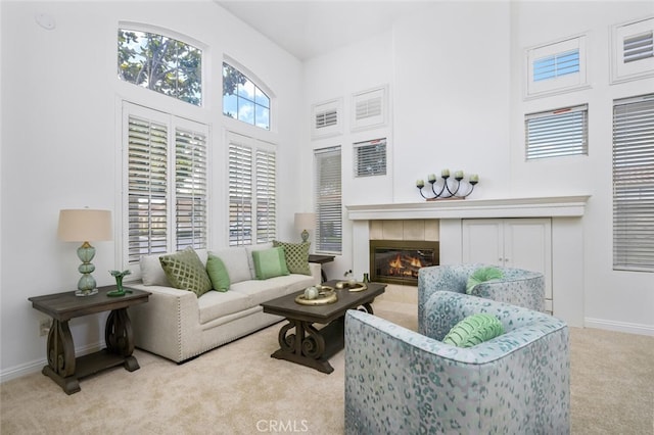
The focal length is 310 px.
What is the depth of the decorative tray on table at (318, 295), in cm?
279.0
